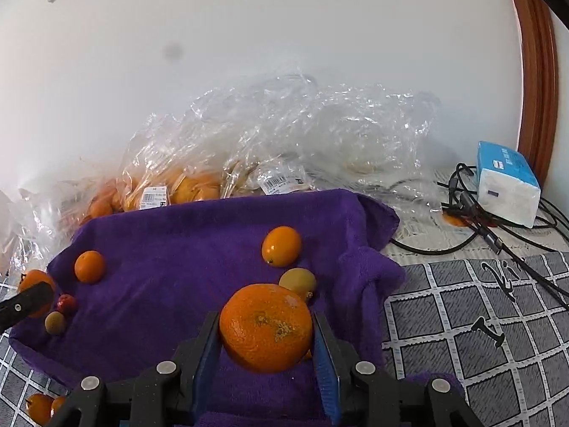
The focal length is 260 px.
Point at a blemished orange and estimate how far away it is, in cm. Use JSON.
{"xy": [264, 327], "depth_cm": 10.0}
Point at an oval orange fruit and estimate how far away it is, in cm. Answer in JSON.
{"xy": [281, 246], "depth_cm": 21.5}
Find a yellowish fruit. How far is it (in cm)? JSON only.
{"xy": [298, 282], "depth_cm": 18.2}
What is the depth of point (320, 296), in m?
0.19
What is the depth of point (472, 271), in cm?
17.5
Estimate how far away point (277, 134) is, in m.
0.30
